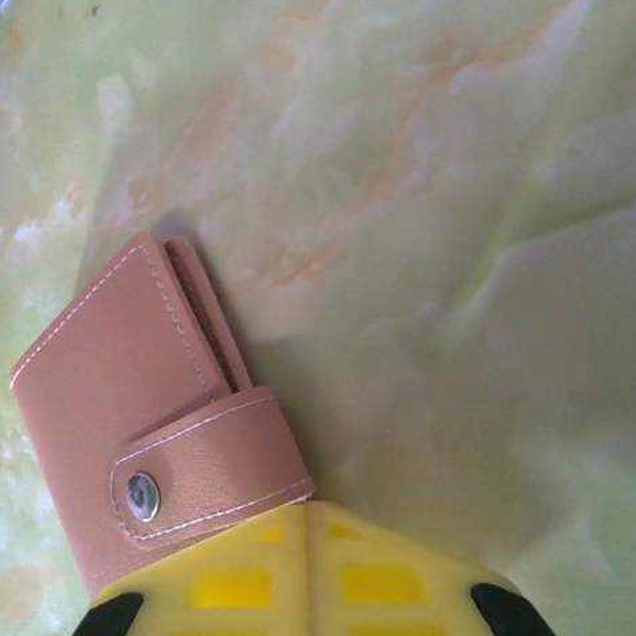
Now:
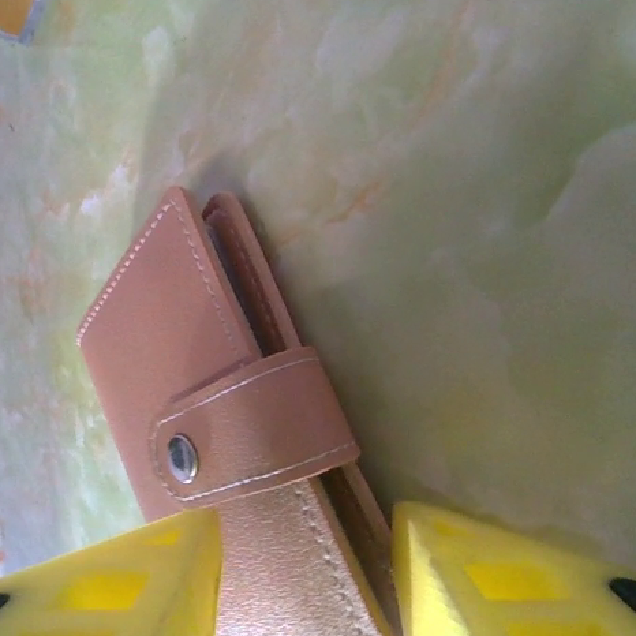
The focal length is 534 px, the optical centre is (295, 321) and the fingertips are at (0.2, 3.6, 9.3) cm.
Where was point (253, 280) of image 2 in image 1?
[206, 324]
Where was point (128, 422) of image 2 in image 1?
[73, 458]
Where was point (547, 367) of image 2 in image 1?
[463, 433]
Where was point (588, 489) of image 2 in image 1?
[494, 543]
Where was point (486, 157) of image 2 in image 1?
[421, 246]
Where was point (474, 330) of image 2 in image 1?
[402, 395]
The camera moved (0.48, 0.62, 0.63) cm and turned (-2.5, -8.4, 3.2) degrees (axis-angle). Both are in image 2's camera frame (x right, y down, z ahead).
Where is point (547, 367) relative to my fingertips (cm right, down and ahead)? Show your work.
In image 1: (463, 433)
Lens distortion: small
Without the rotation = (463, 433) rotated by (2.5, 8.4, -3.2) degrees = (558, 403)
Shift in y = 403 - 367 = 36 px
Pixels from centre = 403 - 321 = 82 px
Depth = (focal length * move down - pixels from centre * move ahead) / shift = (534 * 0.62 - 82 * 0.63) / 36 = (331.08 - 51.66) / 36 = 279.42 / 36 = 7.8 cm
Right of the camera = (x - centre x) * depth / focal length = (547 - 295) * 7.8 / 534 = 3.7 cm
Down from the camera = (y - centre y) * depth / focal length = (367 - 321) * 7.8 / 534 = 0.7 cm
From the fingertips = (right, down, depth) - fingertips = (3.7, 0.7, 7.8) - (0.2, 3.6, 9.3) = (3.5, -2.9, -1.5) cm
Between the fingers? no
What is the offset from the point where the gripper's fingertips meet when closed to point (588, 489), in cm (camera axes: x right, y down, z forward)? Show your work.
In image 1: (494, 543)
Lens distortion: small
Without the rotation = (494, 543) rotated by (2.5, 8.4, -3.2) degrees = (597, 516)
Shift in y = 516 - 489 = 27 px
Pixels from centre = 516 - 321 = 195 px
Depth = (focal length * move down - pixels from centre * move ahead) / shift = (534 * 0.62 - 195 * 0.63) / 27 = (331.08 - 122.85) / 27 = 208.23 / 27 = 7.7 cm
Right of the camera = (x - centre x) * depth / focal length = (588 - 295) * 7.7 / 534 = 4.2 cm
Down from the camera = (y - centre y) * depth / focal length = (489 - 321) * 7.7 / 534 = 2.4 cm
From the fingertips = (right, down, depth) - fingertips = (4.2, 2.4, 7.7) - (0.2, 3.6, 9.3) = (4.0, -1.2, -1.6) cm
Between the fingers? maybe
